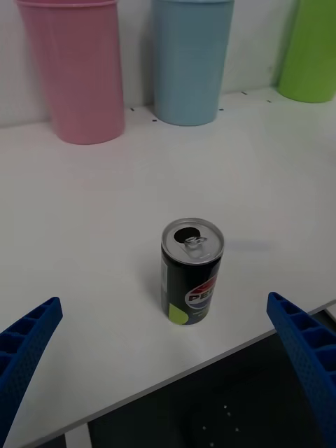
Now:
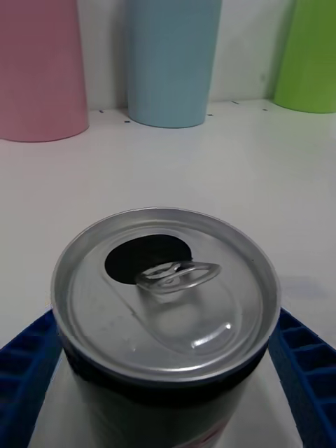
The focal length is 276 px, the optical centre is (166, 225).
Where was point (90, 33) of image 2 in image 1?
[124, 48]
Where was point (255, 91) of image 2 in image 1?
[263, 81]
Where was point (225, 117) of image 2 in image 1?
[234, 112]
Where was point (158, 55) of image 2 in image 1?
[179, 72]
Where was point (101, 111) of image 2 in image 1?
[132, 109]
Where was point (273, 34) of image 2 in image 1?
[280, 30]
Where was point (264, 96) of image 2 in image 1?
[271, 85]
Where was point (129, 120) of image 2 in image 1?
[156, 119]
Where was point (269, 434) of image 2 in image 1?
[232, 307]
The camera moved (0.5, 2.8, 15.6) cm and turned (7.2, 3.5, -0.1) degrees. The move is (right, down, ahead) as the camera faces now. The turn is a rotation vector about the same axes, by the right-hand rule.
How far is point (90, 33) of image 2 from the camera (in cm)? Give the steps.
In image 1: (124, 48)
Lens distortion: small
Corrected for the turn = (124, 48) rotated by (-7.2, -3.5, 0.1) degrees = (110, 92)
Disparity in y = 92 - 33 = 59 px
Pixels from centre = 92 - 225 = -133 px
Depth = (focal length * move down - pixels from centre * move ahead) / disparity = (276 * 2.8 - (-133) * 15.6) / 59 = (772.8 - (-2074.8)) / 59 = 2847.6 / 59 = 48.3 cm
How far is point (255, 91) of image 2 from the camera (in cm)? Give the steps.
In image 1: (263, 81)
Lens distortion: small
Corrected for the turn = (263, 81) rotated by (-7.2, -3.5, 0.1) degrees = (240, 125)
Disparity in y = 125 - 91 = 34 px
Pixels from centre = 125 - 225 = -100 px
Depth = (focal length * move down - pixels from centre * move ahead) / disparity = (276 * 2.8 - (-100) * 15.6) / 34 = (772.8 - (-1560)) / 34 = 2332.8 / 34 = 68.6 cm
